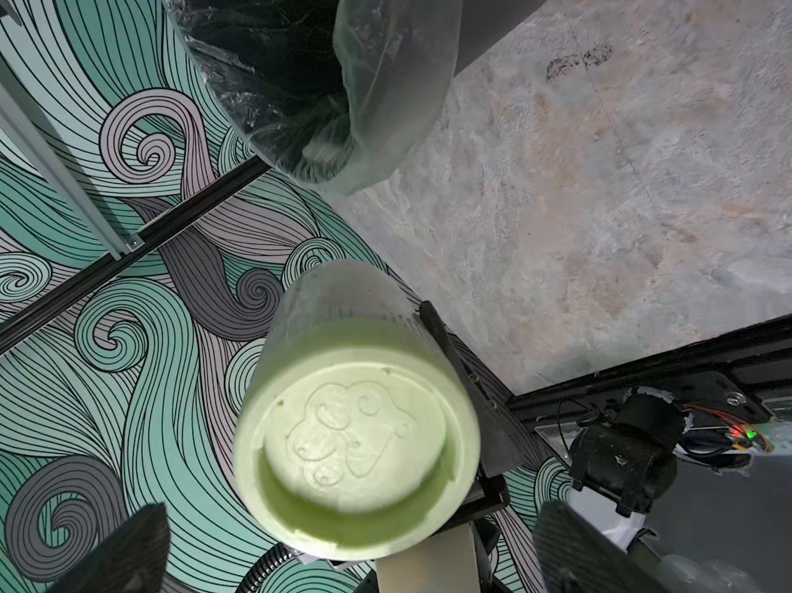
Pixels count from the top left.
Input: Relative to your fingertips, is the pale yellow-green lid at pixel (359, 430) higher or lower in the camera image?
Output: higher
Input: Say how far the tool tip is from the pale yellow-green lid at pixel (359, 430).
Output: 1.1 inches
